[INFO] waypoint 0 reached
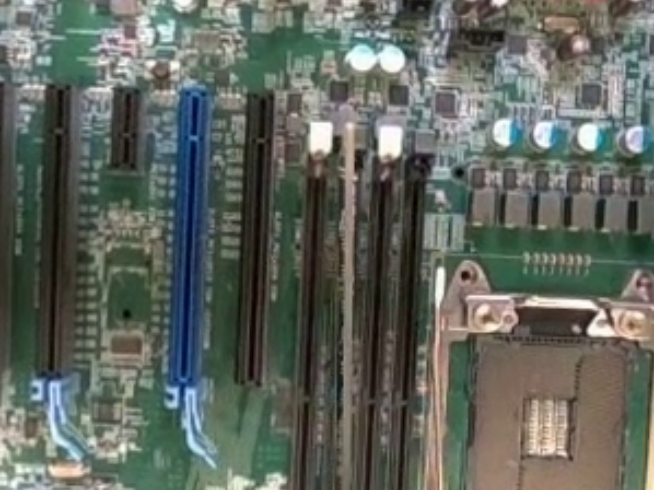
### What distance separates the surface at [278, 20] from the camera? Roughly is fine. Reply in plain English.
Depth: 0.27 meters.

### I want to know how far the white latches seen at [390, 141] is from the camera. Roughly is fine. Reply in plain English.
0.25 meters from the camera.

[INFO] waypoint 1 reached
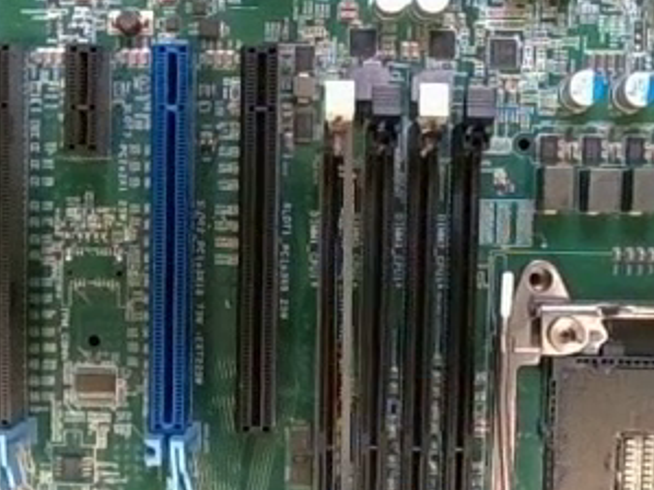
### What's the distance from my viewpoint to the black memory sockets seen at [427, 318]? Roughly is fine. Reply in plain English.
Roughly 0.20 meters.

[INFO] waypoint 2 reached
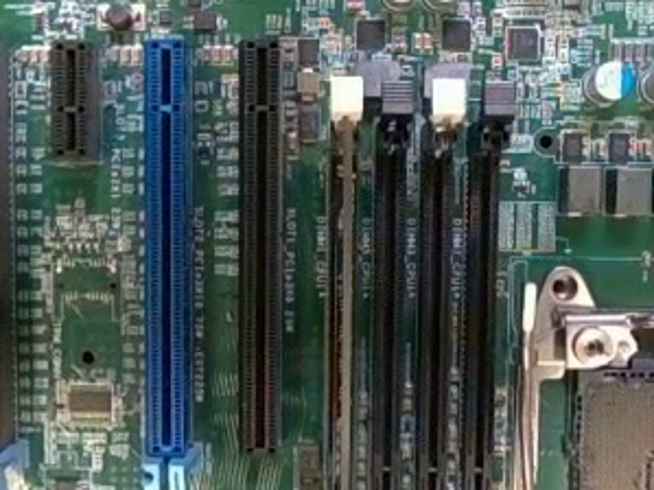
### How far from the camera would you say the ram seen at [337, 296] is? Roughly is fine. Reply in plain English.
Approximately 0.19 meters.

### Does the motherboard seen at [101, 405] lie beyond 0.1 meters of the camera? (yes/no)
yes

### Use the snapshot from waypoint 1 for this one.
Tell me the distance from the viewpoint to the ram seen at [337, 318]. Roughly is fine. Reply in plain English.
Estimated at 0.20 meters.

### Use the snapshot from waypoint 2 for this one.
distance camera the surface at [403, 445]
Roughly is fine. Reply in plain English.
About 0.19 meters from the camera.

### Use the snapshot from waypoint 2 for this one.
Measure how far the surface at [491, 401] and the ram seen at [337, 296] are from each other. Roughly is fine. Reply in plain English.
About 0.04 meters apart.

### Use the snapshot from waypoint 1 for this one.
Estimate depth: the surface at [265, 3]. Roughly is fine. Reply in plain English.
Depth: 0.21 meters.

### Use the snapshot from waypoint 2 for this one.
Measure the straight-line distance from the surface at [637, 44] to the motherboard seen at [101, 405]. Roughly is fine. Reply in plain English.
Estimated: 0.14 meters.

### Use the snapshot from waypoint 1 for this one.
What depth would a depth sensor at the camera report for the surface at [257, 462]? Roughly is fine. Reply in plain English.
Estimated at 0.21 meters.

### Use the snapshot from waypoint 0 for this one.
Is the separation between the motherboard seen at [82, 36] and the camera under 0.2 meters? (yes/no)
no

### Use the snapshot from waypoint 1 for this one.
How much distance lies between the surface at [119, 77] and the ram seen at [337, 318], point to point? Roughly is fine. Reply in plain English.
0.08 meters or so.

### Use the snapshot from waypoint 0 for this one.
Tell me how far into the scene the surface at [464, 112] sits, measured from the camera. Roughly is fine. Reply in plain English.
0.27 meters or so.

